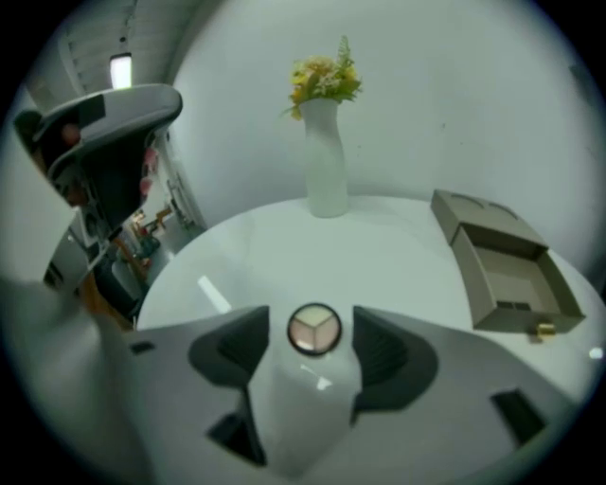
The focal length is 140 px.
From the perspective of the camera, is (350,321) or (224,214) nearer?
(350,321)

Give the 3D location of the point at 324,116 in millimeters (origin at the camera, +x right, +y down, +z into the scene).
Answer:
(32, -221, 209)

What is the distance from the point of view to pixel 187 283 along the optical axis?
0.205 metres

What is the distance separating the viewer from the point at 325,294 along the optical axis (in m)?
0.162

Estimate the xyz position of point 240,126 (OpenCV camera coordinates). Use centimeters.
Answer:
(-36.4, -61.8, 62.0)

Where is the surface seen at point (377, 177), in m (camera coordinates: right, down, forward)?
(0.227, -0.196, 0.408)

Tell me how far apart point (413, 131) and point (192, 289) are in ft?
2.035

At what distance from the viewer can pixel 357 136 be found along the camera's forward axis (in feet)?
1.236

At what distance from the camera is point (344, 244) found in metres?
0.232

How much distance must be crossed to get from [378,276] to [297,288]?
0.105m

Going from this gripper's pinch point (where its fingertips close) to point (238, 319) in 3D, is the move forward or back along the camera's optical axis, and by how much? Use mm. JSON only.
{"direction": "back", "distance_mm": 37}

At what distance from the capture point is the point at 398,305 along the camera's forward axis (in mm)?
131

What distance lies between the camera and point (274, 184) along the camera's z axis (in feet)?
2.308

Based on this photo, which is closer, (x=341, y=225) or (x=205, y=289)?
(x=205, y=289)

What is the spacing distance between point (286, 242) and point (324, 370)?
0.205 meters

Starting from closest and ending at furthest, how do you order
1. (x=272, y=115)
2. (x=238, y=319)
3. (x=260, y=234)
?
(x=238, y=319) → (x=260, y=234) → (x=272, y=115)

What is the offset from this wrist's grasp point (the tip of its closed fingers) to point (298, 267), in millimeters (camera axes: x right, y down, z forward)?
(-4, -11, 99)

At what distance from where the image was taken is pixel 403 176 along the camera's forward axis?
359mm

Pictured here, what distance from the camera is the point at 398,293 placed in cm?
14.3

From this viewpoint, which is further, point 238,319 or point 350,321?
point 350,321

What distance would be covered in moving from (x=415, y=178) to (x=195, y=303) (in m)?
0.584

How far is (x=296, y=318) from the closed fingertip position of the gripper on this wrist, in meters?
0.027

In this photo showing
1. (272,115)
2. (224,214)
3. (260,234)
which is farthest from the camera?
(224,214)

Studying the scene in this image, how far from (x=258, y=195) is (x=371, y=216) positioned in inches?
28.32

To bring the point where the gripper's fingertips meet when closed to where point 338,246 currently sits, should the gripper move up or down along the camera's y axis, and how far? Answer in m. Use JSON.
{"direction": "up", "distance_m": 0.040}

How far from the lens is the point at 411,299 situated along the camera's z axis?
5.17 inches

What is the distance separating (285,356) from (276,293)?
77 millimetres
